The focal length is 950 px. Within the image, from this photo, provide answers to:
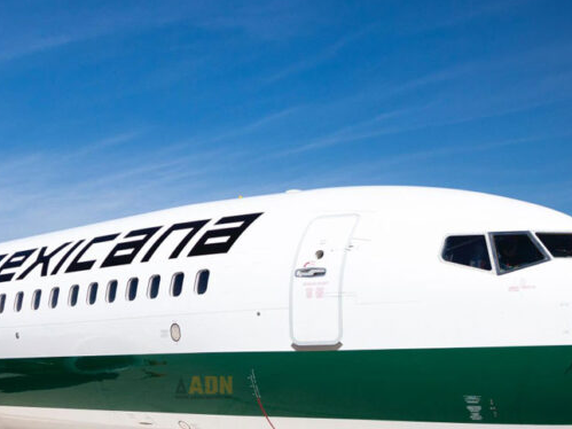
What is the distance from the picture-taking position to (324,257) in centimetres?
973

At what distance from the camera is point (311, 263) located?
9.75 m

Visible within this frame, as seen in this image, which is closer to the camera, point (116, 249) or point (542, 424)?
point (542, 424)

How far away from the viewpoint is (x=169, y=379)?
1057 centimetres

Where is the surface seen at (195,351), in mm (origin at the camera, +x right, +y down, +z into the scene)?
(-983, 1491, 10306)

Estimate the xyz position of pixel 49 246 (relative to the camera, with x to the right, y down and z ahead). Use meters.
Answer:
(-3.38, 0.44, 13.44)

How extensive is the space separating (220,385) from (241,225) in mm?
1840

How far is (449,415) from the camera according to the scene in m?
8.69

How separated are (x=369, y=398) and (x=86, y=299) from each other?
14.3ft

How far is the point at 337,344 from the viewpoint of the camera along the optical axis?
9.32 m

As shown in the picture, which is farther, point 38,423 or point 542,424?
point 38,423

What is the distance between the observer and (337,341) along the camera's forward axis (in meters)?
9.32

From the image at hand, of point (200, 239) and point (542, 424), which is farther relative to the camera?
point (200, 239)

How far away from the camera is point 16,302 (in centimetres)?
1298

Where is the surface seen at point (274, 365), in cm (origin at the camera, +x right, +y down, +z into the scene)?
(-11, 153, 966)

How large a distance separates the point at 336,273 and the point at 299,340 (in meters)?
0.76

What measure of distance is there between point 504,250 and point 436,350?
1.11m

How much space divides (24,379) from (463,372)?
21.1ft

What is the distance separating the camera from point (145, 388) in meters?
10.8

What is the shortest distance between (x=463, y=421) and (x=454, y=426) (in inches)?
4.0

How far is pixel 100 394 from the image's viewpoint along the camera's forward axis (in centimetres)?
1140
